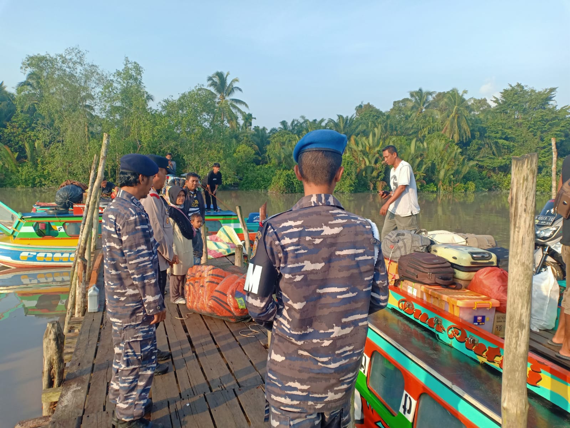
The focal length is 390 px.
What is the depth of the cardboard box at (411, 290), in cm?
401.6
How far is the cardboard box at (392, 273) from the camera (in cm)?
459.0
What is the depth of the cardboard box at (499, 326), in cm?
351.2
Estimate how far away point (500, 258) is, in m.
4.668
